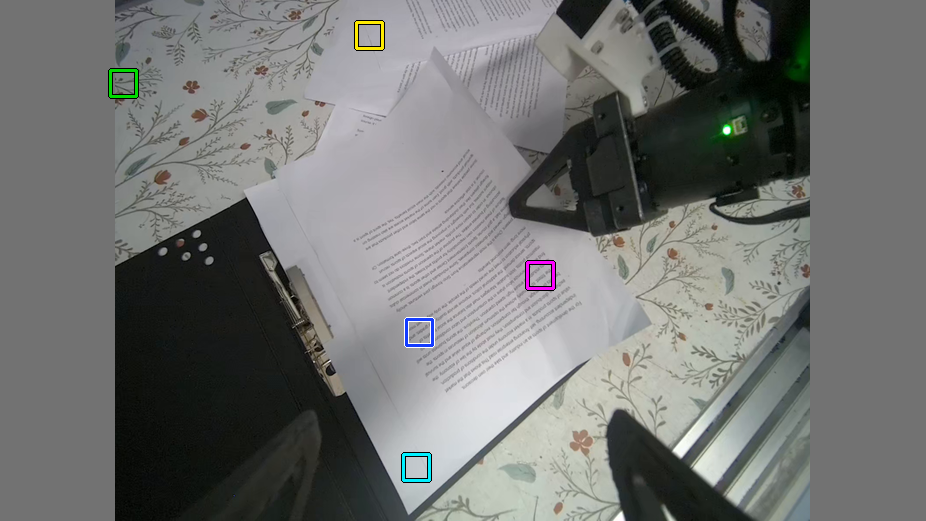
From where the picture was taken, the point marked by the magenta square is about 26.7cm away.
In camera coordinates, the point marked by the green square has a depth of 31.9cm.
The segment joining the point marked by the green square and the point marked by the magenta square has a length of 48.6cm.
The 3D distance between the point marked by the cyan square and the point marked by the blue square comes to 9.7cm.
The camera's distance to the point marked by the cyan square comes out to 23.0cm.
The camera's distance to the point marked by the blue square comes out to 26.0cm.
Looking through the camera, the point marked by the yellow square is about 36.4cm away.
